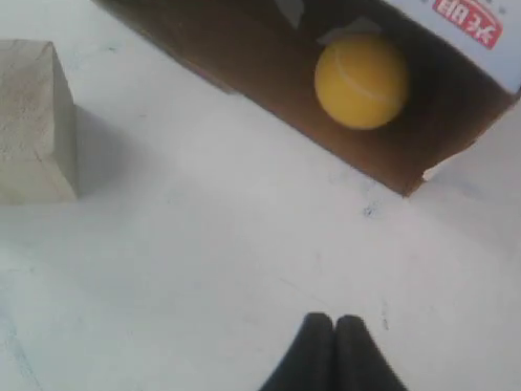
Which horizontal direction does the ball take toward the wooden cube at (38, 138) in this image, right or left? left
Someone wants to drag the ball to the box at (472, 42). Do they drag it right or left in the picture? right
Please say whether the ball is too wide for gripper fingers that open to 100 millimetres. no
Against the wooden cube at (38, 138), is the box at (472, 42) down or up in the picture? up
